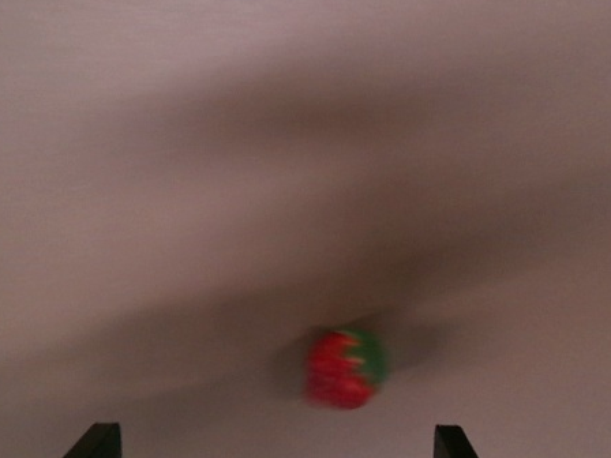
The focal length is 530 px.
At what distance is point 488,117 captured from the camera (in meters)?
0.19

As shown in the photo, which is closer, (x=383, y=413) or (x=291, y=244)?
(x=291, y=244)

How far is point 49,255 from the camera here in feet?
0.67

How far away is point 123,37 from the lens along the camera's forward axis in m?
0.18

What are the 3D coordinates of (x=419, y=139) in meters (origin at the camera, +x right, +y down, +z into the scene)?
(0.042, -0.033, 0.194)

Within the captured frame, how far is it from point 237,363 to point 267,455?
0.05 m

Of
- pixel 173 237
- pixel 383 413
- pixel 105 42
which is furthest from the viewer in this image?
pixel 383 413

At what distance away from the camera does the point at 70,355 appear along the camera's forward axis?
0.714 feet

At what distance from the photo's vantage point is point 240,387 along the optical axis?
0.23m

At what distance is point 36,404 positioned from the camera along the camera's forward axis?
22.5cm

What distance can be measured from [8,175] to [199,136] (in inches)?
2.81

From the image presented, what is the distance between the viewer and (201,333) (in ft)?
0.71

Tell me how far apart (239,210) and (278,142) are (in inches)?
1.18

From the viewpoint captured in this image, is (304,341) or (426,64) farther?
(304,341)

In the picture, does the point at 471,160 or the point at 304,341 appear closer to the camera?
the point at 471,160

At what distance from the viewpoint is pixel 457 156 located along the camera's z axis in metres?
0.20

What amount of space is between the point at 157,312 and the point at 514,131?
155 mm

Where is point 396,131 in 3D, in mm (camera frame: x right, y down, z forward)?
(33, -36, 193)

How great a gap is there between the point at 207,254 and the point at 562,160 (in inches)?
5.52

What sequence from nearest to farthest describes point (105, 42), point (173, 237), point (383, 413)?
point (105, 42), point (173, 237), point (383, 413)

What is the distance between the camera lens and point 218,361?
0.727 ft

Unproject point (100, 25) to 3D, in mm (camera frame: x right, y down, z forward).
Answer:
(-69, -68, 178)

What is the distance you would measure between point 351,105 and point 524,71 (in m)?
0.06
